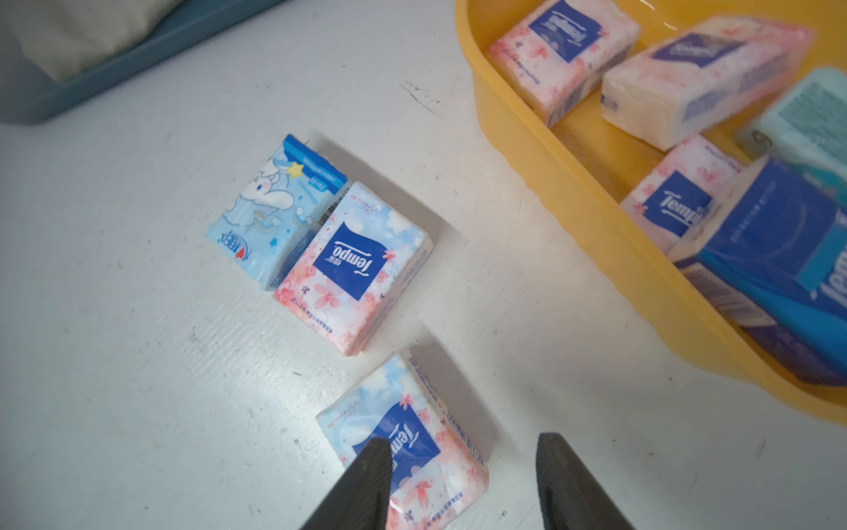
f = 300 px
[request] If the picture were rotated 90 degrees clockwise, would the pale blue pack at pixel (263, 232) appear below or above the barcode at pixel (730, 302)?
[A] above
[B] below
[reply] [A]
[request] If this photo were flipped top to bottom, which half would the barcode appear in, left or right?
[A] right
[B] left
[reply] [A]
[request] From the camera's view, the pink-and-white tissue pack at pixel (689, 81) is not on which side of the pale blue pack at pixel (263, 232): left or right?
[A] left
[B] right
[reply] [A]
